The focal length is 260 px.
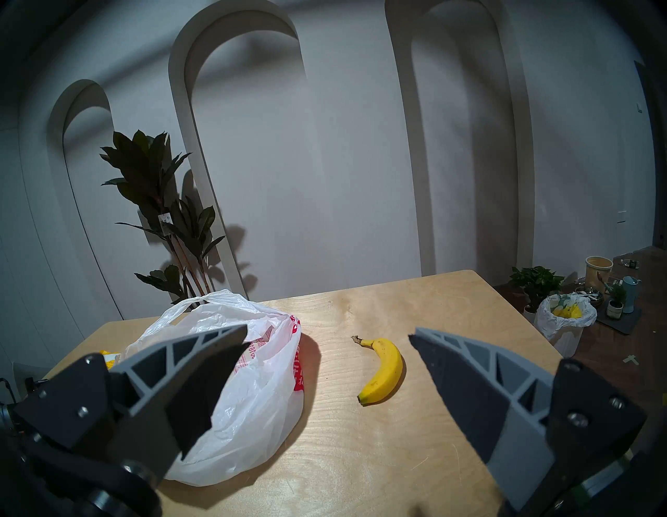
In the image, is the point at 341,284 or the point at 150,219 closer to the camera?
the point at 150,219

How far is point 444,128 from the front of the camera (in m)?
1.545

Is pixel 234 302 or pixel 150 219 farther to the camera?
pixel 150 219

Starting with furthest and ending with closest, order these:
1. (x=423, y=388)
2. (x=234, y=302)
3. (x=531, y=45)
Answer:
(x=531, y=45) → (x=234, y=302) → (x=423, y=388)

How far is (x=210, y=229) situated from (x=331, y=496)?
1.676 m

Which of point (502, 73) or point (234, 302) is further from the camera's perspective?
point (502, 73)

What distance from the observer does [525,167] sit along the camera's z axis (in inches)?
58.21

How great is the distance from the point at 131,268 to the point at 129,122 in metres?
1.114

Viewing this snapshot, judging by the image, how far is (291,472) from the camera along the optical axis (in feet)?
0.872

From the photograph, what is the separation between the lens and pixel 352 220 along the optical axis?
156.4cm

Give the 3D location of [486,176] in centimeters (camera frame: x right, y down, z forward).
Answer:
(106.7, -54.5, 162.7)

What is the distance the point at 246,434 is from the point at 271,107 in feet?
5.641

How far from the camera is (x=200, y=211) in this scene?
5.082 ft

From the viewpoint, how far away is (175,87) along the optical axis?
1.350m

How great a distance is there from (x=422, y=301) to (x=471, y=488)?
0.378m

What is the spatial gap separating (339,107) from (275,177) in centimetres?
59.8

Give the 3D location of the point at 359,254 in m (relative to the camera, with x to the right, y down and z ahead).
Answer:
(0.189, -0.014, 1.636)

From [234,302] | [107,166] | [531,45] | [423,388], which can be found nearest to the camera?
[423,388]

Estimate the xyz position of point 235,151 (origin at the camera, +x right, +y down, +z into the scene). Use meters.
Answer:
(-0.623, -0.693, 1.618)

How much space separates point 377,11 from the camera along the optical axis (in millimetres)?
1173

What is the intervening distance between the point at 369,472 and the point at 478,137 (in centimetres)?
190.5

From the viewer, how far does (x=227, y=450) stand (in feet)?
0.853

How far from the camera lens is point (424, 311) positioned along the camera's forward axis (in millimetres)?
520
